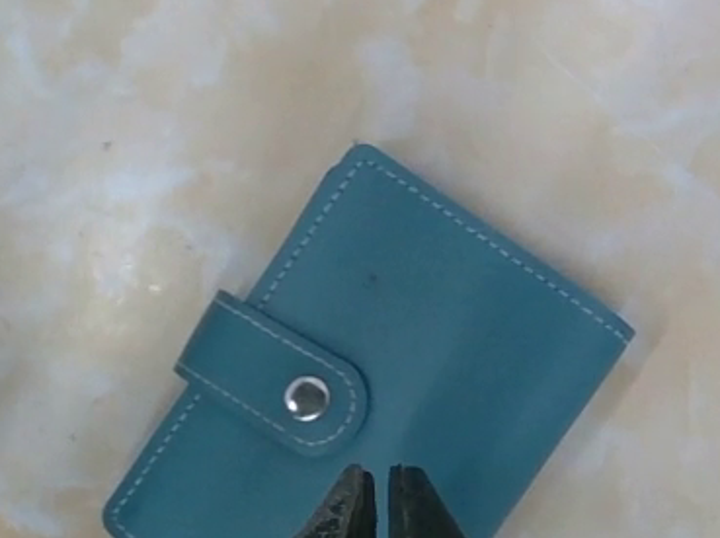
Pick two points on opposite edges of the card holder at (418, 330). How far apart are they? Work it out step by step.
Physical span ≈ 8.0 cm
Edge pixels: (204, 316), (500, 526)
Span in the image = √((500 − 204)² + (526 − 316)²) = 363 px
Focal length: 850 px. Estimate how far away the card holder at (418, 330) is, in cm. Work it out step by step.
Depth = focal length × physical span ÷ span in the image = 850 × 8.0 ÷ 363 = 18.7 cm
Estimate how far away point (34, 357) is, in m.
0.21
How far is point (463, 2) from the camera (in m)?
0.20
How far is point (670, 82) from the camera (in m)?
0.19
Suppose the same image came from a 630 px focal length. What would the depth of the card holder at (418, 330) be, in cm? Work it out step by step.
Depth = focal length × physical span ÷ span in the image = 630 × 8.0 ÷ 363 = 13.9 cm
